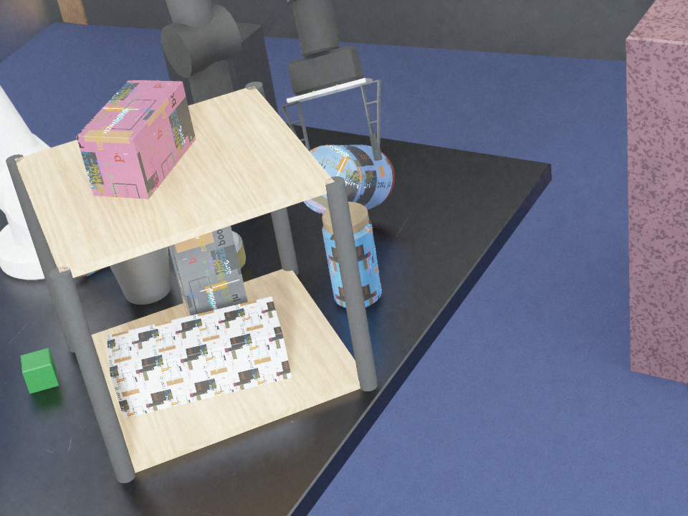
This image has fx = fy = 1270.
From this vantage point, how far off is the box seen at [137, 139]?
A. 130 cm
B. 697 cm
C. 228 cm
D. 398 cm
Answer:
A.
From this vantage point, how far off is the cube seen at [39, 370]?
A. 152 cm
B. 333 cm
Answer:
A.
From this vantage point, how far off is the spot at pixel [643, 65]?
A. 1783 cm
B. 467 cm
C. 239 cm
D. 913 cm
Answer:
C.
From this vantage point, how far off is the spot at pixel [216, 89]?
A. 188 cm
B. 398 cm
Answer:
A.
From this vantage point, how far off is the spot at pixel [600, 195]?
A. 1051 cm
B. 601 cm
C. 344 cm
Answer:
C.
